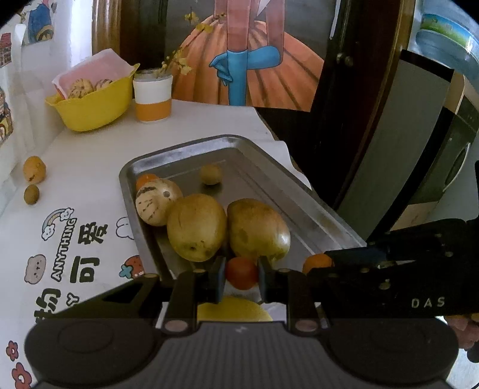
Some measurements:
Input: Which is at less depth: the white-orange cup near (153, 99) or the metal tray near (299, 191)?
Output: The metal tray
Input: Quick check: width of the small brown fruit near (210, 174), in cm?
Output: 2.7 cm
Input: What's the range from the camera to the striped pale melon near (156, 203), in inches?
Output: 7.9 in
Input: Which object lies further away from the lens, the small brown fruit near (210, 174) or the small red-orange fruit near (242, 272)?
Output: The small brown fruit
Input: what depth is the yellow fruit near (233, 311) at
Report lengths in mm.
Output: 124 mm
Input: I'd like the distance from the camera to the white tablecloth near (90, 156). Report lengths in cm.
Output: 30.8 cm
